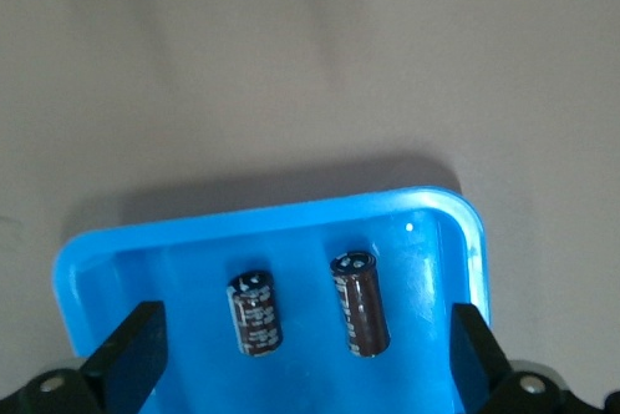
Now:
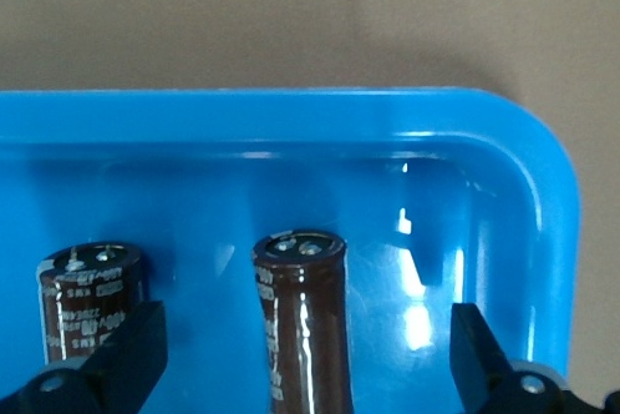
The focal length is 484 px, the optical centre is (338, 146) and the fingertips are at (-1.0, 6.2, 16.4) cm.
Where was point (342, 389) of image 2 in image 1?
[383, 328]
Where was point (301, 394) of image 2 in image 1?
[364, 333]
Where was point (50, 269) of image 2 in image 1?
[235, 292]
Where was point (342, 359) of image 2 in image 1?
[381, 314]
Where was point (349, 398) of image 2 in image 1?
[387, 332]
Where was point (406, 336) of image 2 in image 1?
[412, 296]
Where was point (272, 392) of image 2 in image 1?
[349, 333]
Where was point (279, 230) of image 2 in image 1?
[340, 253]
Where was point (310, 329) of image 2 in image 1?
[364, 303]
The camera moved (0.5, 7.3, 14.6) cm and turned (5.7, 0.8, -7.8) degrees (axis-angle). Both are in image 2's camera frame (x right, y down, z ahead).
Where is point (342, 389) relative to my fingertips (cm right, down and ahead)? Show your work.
Same point in image 1: (383, 328)
Lens distortion: small
Without the rotation = (383, 328) rotated by (-5.7, -0.8, 7.8) degrees = (348, 389)
Parallax in x = 348 - 342 = 6 px, too small to triangulate
Depth ≈ 15.0 cm
Right of the camera = (x - centre x) · depth / focal length = (342 - 338) · 15.0 / 484 = 0.1 cm
Down from the camera = (y - centre y) · depth / focal length = (389 - 146) · 15.0 / 484 = 7.5 cm
From the fingertips = (right, down, depth) - fingertips = (0.1, 7.5, 15.0) - (-1.0, 6.2, 16.4) = (1.1, 1.3, -1.4) cm
Between the fingers? maybe
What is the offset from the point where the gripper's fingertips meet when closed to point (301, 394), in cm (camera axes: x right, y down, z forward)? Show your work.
Same point in image 1: (364, 333)
Lens distortion: small
Without the rotation = (364, 333) rotated by (-5.7, -0.8, 7.8) degrees = (328, 392)
Parallax in x = 328 - 301 = 27 px
Pixels from centre = 328 - 338 = -10 px
Depth = (focal length · move right - pixels from centre · move ahead) / parallax = (484 · 0.5 - (-10) · 14.6) / 27 = (242 - (-146)) / 27 = 388 / 27 = 14.4 cm
Right of the camera = (x - centre x) · depth / focal length = (301 - 338) · 14.4 / 484 = -1.1 cm
Down from the camera = (y - centre y) · depth / focal length = (394 - 146) · 14.4 / 484 = 7.4 cm
From the fingertips = (right, down, depth) - fingertips = (-1.1, 7.4, 14.4) - (-1.0, 6.2, 16.4) = (-0.1, 1.2, -2.0) cm
Between the fingers? maybe
